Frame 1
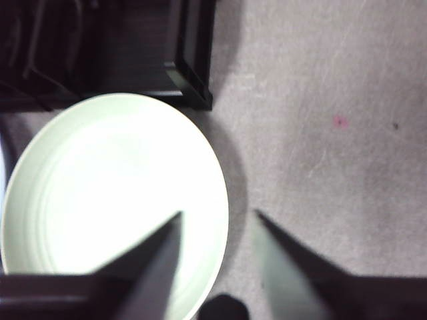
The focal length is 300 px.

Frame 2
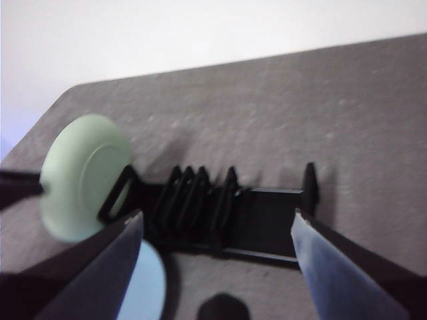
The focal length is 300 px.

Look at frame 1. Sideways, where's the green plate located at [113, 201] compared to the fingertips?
0.091 m to the left.

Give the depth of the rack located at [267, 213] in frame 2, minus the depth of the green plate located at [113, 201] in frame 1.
0.178 m.

